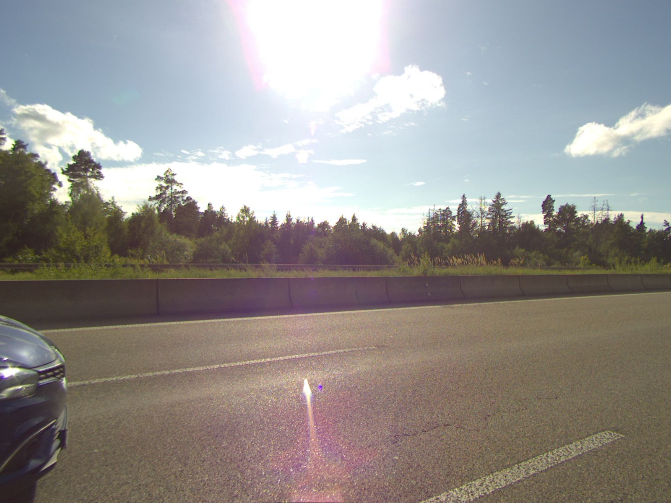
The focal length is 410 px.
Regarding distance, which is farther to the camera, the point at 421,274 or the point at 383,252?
the point at 383,252

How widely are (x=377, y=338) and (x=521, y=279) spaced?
1251 cm

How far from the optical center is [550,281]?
734 inches

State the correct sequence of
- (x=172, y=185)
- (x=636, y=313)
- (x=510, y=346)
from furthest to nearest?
(x=172, y=185), (x=636, y=313), (x=510, y=346)

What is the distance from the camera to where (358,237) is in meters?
78.5

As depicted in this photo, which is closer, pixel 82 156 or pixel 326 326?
pixel 326 326

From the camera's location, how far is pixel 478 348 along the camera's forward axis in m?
6.67

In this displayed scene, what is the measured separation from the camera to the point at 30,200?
46698 millimetres

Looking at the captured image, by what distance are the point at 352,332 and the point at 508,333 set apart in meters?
3.10

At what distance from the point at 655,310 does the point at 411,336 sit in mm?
9243

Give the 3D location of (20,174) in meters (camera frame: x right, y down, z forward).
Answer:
(-38.26, -9.03, 48.19)

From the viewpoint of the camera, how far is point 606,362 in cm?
620

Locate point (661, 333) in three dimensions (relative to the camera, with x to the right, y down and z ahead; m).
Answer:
(6.53, 1.59, 8.69)

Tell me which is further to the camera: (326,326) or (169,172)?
(169,172)

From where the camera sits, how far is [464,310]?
438 inches

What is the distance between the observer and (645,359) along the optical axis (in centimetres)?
647

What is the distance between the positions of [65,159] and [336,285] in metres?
72.6

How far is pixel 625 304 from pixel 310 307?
33.7 feet

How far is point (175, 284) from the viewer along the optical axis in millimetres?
9803

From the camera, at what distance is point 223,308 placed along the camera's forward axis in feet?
33.2

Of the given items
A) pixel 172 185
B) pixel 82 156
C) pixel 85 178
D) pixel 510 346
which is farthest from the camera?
pixel 172 185

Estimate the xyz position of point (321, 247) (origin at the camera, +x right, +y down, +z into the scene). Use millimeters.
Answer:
(-2792, -601, 77035)

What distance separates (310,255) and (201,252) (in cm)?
1774
